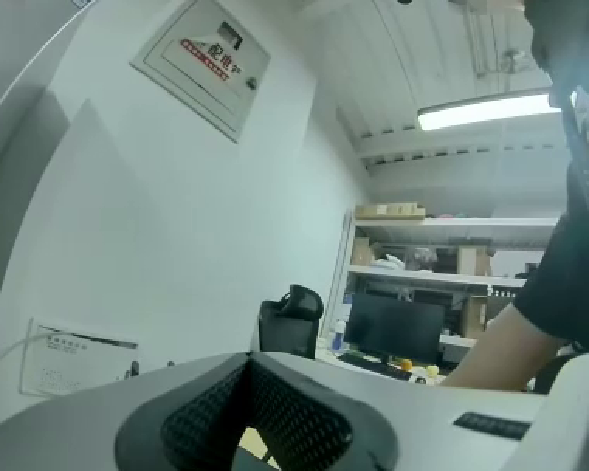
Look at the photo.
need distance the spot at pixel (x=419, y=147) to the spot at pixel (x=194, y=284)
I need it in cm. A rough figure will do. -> The vector from the spot at pixel (x=419, y=147) to the spot at pixel (x=194, y=284) has a length of 244 cm.
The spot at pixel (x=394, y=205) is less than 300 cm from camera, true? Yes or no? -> yes
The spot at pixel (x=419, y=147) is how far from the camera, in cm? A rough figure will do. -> From where the picture was taken, the spot at pixel (x=419, y=147) is about 223 cm away.
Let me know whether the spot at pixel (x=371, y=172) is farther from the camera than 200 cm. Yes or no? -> yes
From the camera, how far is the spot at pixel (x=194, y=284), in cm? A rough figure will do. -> The spot at pixel (x=194, y=284) appears at a camera distance of 73 cm.
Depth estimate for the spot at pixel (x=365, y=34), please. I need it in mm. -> Along the camera's viewing axis, the spot at pixel (x=365, y=34) is 1410 mm out.
